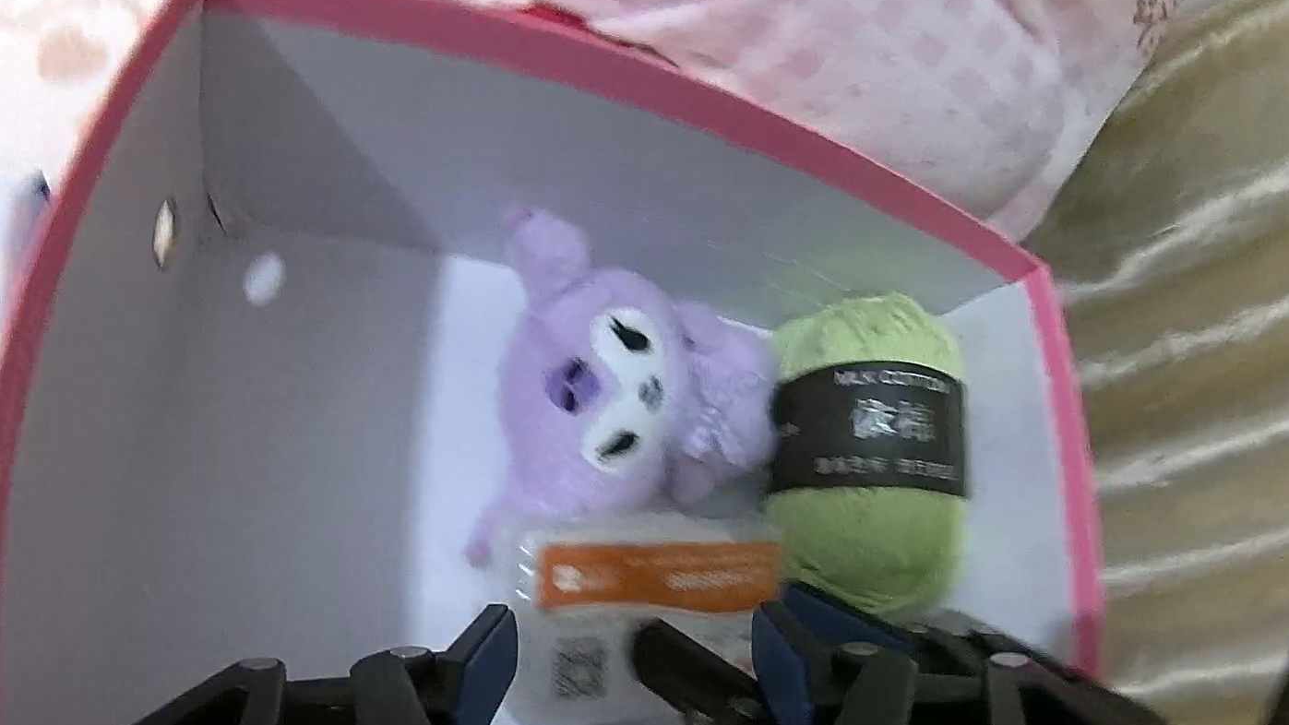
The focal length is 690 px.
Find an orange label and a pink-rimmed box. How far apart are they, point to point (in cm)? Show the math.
Orange label: at (626, 575), depth: about 17.8 cm
Pink-rimmed box: at (211, 479), depth: about 17.5 cm
Gap in the image plane: about 12.3 cm
Depth gap = 17.8 - 17.5 = 0.3 cm
Distance = sqrt(gap in the image plane^2 + depth gap^2) = sqrt(12.3^2 + 0.3^2) = 12.3 cm
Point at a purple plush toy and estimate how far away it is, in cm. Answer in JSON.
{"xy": [631, 396], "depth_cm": 20.2}
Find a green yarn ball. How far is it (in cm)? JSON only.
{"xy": [883, 550], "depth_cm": 20.7}
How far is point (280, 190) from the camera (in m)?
0.180
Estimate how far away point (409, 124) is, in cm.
15.9
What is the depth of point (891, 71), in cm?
26.7
